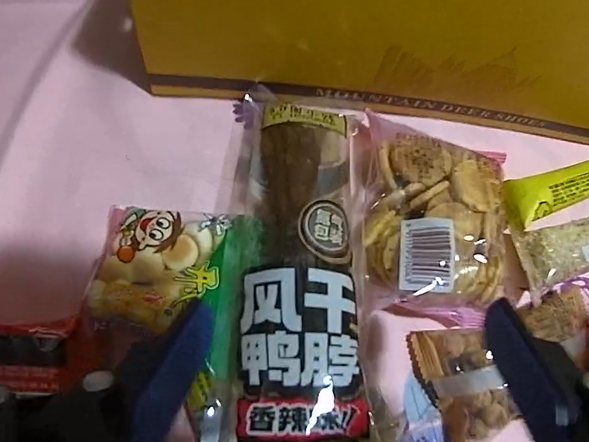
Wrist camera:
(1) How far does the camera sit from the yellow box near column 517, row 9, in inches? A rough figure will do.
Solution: 6in
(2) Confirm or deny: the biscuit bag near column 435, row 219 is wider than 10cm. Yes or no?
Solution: no
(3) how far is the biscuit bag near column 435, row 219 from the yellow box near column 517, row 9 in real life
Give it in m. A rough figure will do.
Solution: 0.10m
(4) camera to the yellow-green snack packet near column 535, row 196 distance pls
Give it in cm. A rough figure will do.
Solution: 19cm
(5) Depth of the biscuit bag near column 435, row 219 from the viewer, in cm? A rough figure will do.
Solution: 16cm
